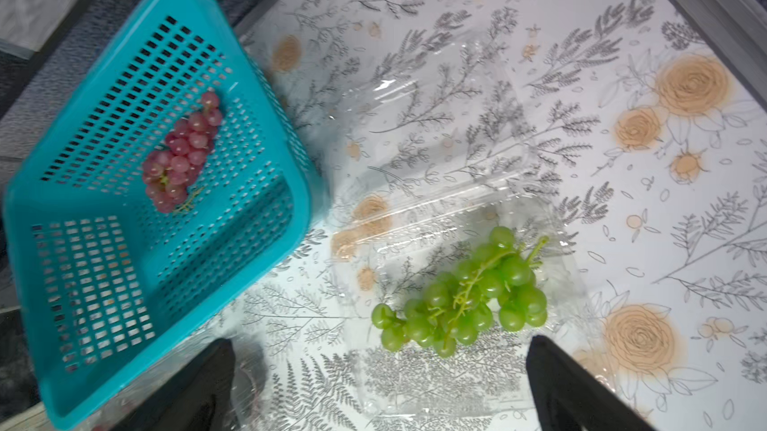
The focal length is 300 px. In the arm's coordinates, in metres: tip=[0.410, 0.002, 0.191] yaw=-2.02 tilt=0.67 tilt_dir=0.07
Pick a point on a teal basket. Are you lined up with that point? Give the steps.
Teal basket: at (126, 274)
Spot straight below the gripper: (452, 270)
Error right in the image ≈ -0.407 m
Error up in the image ≈ -0.030 m
Image right, in the arm's axes = (cos(yaw), sin(yaw)) = (cos(-2.02), sin(-2.02)) = (-0.434, -0.901)
Image up, in the arm's axes = (-sin(yaw), cos(yaw)) = (0.901, -0.434)
Move = error right * image right + error up * image up = -0.407 * (-0.434, -0.901) + (-0.030) * (0.901, -0.434) = (0.150, 0.380) m
New position = tip + move = (0.410, 0.002) + (0.150, 0.380) = (0.560, 0.382) m
Distance to move = sqrt(0.150^2 + 0.380^2) = 0.409 m
Lined up (within 0.02 m)? 0.409 >= 0.02, so no
